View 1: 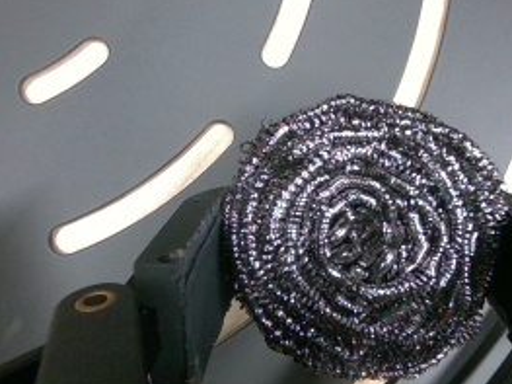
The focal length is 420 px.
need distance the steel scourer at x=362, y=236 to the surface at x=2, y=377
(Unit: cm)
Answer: Straight line: 6cm.
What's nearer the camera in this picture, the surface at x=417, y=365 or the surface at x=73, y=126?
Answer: The surface at x=417, y=365 is nearer the lens.
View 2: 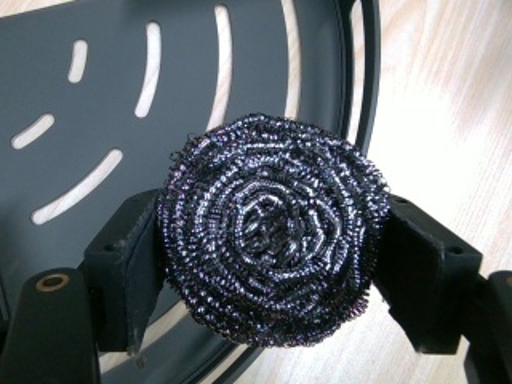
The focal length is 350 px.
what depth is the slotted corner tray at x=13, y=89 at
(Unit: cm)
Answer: I'd say 18cm.
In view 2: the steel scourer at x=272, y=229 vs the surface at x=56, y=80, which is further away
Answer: I'd go with the surface at x=56, y=80.
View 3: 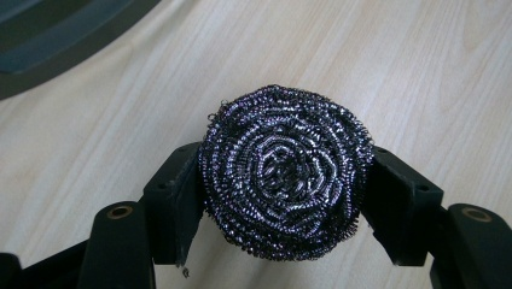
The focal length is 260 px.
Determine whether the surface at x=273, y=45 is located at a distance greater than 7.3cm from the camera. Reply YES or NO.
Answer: YES
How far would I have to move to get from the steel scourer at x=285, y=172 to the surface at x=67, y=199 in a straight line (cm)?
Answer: Around 11cm.
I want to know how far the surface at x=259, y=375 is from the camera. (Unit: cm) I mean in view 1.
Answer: Depth: 12cm.
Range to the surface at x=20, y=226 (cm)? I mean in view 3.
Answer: I'd estimate 12cm.
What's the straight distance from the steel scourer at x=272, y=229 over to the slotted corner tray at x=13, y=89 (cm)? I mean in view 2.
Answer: Estimated: 18cm.
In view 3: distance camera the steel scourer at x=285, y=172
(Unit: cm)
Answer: Close to 8cm.
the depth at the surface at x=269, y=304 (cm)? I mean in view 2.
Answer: Close to 8cm.
